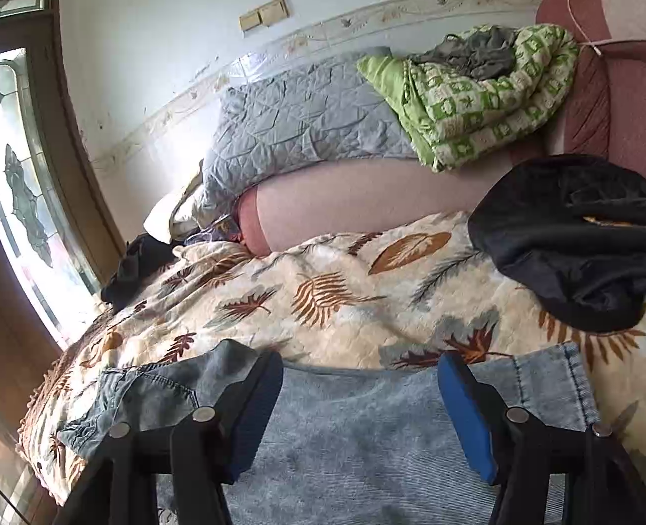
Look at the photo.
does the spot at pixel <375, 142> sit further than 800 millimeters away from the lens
no
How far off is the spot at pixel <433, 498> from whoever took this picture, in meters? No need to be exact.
Its depth is about 0.16 meters.
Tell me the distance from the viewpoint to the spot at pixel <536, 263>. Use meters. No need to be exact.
Around 0.32 meters.
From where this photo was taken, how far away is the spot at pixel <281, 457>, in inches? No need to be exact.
I'd estimate 9 inches.
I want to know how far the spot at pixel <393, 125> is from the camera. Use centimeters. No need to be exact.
Roughly 58 centimeters from the viewpoint.
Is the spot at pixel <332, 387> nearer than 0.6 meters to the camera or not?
yes
